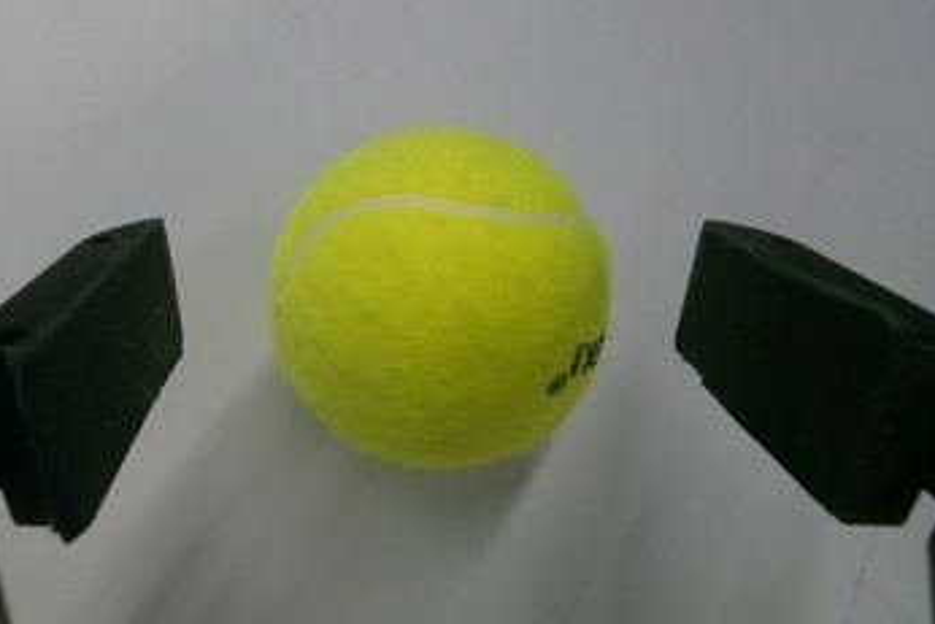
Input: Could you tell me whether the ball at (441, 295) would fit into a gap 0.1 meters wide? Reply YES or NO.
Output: YES
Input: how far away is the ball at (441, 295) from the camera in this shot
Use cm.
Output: 8.7 centimeters
